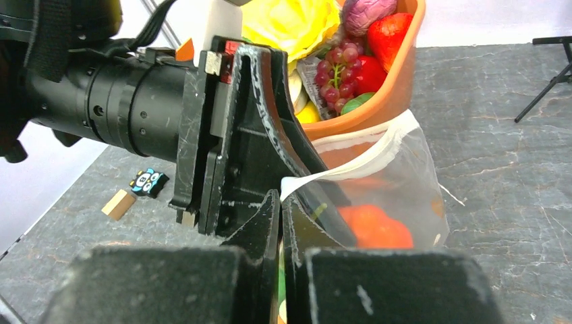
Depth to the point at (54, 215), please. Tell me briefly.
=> Around 606 millimetres.
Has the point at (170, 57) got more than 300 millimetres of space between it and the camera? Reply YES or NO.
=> NO.
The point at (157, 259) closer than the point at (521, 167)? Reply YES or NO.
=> YES.
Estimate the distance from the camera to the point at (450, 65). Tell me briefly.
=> Depth: 505 millimetres.
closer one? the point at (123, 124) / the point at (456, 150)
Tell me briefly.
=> The closer one is the point at (123, 124).
